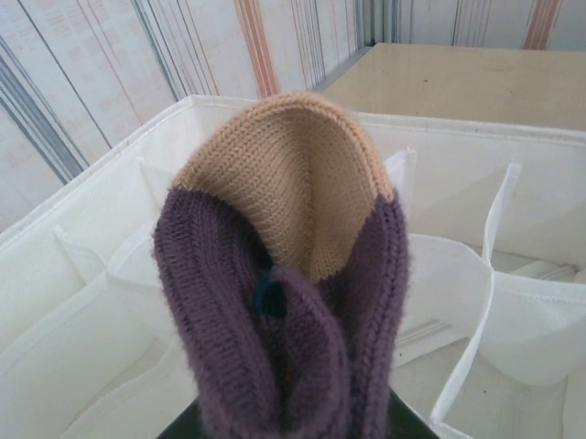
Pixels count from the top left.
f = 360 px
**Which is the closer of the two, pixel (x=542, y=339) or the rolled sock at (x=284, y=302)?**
rolled sock at (x=284, y=302)

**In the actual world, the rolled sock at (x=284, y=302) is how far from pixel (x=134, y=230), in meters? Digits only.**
0.232

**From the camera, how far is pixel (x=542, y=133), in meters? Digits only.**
0.191

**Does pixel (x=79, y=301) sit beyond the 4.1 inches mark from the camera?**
Yes

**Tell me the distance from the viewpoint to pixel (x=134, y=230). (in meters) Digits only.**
0.276

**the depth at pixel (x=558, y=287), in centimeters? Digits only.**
15.3

